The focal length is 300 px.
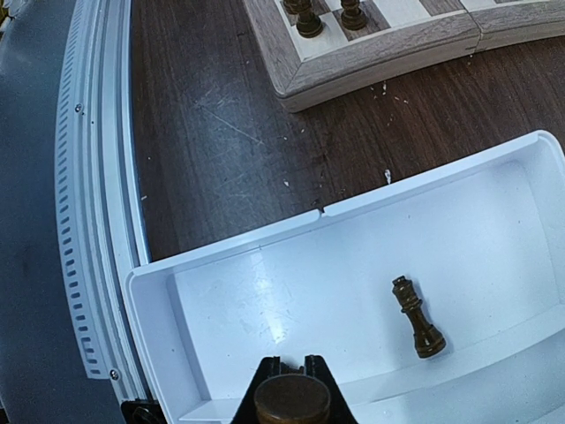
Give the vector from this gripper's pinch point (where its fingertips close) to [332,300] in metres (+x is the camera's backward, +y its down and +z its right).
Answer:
(-0.079, -0.001, 0.025)

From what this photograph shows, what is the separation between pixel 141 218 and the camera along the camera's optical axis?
8.75 inches

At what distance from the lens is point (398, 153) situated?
174mm

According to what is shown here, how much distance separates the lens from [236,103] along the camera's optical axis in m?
0.210

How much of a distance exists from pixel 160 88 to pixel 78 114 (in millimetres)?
121

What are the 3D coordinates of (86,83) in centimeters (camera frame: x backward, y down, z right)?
(-26.7, -14.3, -22.7)

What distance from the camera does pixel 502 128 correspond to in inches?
6.12

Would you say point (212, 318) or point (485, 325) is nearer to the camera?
point (485, 325)

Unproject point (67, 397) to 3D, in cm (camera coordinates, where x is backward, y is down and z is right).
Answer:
(-23.2, 21.6, -25.2)

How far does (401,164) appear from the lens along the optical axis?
173 mm

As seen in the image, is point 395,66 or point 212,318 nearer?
point 395,66

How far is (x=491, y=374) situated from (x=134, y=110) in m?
0.346

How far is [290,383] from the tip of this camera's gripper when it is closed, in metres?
0.027

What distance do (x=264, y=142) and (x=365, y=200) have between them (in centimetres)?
9.1

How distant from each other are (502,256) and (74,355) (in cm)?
37.9

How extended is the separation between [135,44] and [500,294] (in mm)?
384

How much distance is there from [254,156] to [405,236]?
0.110 metres

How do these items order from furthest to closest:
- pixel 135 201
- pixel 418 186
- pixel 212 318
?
pixel 135 201 → pixel 212 318 → pixel 418 186

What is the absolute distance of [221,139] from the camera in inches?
8.25

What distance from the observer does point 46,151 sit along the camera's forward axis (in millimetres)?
277

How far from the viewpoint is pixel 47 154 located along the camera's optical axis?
27.6 cm

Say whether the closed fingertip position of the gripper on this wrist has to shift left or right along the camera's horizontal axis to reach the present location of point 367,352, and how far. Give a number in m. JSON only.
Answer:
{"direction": "right", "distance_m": 0.047}

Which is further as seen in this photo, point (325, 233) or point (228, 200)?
point (228, 200)

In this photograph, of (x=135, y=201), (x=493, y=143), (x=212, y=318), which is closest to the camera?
(x=493, y=143)

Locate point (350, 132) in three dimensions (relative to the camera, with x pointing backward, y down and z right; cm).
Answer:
(-18.4, -4.9, 4.1)

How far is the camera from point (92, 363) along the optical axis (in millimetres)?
222

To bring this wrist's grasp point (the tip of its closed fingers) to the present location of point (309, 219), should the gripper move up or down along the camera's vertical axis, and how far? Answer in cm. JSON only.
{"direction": "up", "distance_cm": 5.0}
